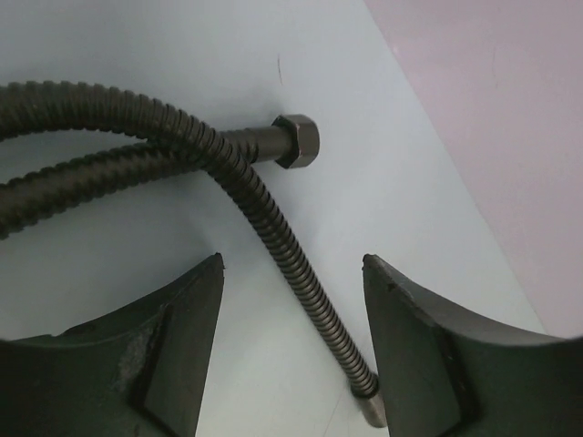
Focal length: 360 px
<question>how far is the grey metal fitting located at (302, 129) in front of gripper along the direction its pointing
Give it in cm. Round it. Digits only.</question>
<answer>5</answer>
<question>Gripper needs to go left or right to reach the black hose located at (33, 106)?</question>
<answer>left</answer>
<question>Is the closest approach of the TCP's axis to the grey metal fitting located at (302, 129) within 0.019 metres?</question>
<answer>no</answer>
